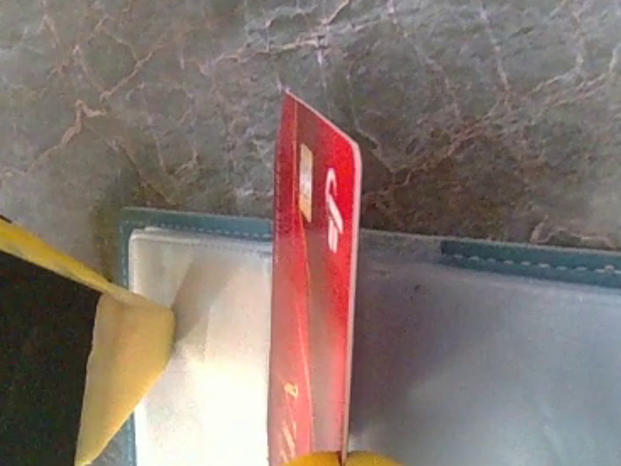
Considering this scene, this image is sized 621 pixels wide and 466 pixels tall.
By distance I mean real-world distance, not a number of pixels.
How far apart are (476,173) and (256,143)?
5.4 centimetres

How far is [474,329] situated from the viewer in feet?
0.390

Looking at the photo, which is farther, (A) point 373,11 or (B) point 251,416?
(B) point 251,416

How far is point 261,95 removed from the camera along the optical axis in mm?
147

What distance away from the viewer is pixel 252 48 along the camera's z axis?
14.6 cm

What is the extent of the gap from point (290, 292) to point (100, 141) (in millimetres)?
96

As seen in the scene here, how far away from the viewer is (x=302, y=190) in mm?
105

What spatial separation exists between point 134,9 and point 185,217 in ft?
0.179

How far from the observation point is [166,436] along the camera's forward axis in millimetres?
173

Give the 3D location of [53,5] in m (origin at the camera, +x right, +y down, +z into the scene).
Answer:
(-0.073, -0.065, 0.193)

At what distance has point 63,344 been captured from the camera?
126mm

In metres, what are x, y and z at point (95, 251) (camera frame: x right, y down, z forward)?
(-0.062, 0.005, 0.196)

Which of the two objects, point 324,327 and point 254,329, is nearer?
point 324,327

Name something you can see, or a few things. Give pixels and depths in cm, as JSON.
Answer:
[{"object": "red card", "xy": [313, 295], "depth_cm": 10.0}]

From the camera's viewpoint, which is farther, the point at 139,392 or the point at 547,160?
the point at 139,392

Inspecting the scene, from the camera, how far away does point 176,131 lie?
0.545 feet

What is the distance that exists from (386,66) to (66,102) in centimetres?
11.0

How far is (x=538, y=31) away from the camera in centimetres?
10.6
